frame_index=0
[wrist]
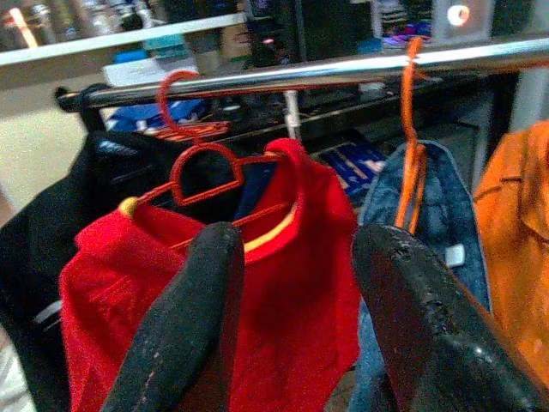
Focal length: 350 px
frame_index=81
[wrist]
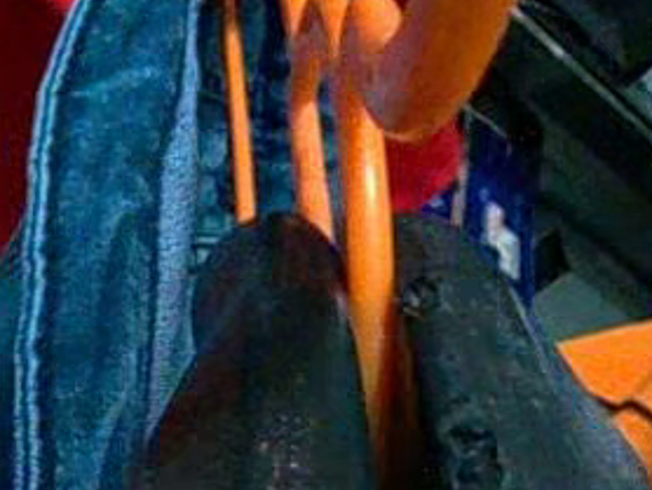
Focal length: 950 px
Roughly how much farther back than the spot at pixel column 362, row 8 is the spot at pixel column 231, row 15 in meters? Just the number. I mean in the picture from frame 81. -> 0.107
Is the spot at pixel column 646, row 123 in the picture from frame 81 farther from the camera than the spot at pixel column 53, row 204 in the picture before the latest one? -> Yep.
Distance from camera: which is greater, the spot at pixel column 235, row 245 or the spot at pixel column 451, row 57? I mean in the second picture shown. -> spot at pixel column 235, row 245
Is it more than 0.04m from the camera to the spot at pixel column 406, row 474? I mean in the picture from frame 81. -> Yep.
